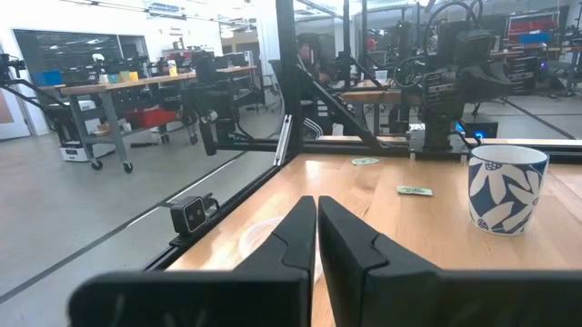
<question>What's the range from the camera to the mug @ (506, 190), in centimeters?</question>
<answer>approx. 36.6 centimeters</answer>
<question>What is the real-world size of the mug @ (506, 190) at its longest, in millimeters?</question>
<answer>approx. 126 millimeters</answer>
